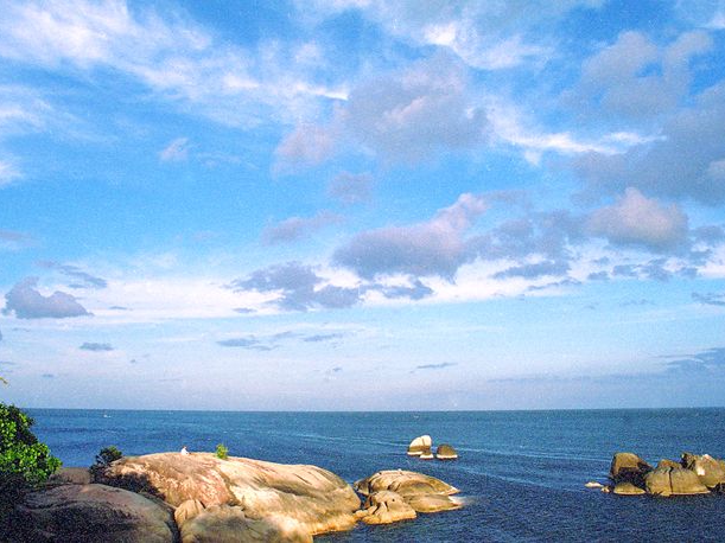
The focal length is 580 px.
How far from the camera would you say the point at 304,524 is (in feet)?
127

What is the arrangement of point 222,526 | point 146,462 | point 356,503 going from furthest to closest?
point 356,503
point 146,462
point 222,526

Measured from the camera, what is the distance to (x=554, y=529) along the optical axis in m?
43.3

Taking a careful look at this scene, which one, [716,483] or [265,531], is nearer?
[265,531]

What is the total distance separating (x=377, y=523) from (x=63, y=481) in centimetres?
2192

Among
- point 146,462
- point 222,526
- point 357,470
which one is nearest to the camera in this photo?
point 222,526

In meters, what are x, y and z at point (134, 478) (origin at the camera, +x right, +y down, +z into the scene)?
(-15.25, 13.84, 38.63)

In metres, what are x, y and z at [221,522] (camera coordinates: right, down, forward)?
(-8.26, 14.67, 33.89)

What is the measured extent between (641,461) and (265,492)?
4370cm

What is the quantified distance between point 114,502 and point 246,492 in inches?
360

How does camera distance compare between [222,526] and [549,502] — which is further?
[549,502]

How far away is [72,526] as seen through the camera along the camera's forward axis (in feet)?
101

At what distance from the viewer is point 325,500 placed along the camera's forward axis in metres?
44.0

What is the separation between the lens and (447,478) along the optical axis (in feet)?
221

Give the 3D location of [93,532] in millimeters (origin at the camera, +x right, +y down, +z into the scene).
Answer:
(-14459, 14035, 30947)

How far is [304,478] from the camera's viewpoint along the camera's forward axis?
45941mm

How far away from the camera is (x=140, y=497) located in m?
34.9

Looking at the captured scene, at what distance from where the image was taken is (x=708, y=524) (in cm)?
4388

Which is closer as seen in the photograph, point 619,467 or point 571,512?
point 571,512

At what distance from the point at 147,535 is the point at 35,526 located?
5728mm

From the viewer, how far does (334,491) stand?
46.5 meters

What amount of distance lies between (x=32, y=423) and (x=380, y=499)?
2635 cm

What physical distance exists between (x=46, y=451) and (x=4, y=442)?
7.40 feet
